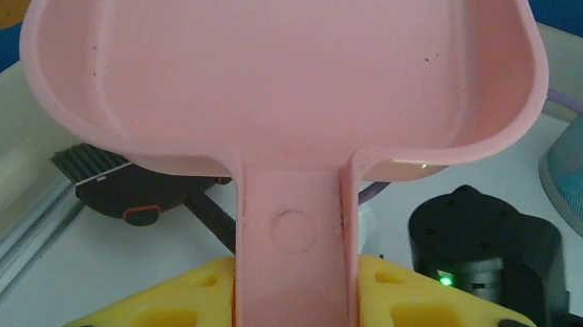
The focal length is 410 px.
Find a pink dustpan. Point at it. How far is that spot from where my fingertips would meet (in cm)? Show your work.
Where the fingertips would meet: pixel (296, 279), depth ≈ 9.4 cm
Pink dustpan: pixel (304, 40), depth ≈ 14.0 cm
Ahead = object depth − fingertip depth = 14.0 − 9.4 = 4.6 cm
Right of the fingertips ≈ 0.3 cm
Down from the fingertips ≈ -6.4 cm
Straight-line distance = √(ahead² + right² + down²) = √(4.6² + 0.3² + (-6.4)²) = 7.9 cm
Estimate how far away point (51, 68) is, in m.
0.103
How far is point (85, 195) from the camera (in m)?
0.341
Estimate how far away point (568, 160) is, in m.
0.523
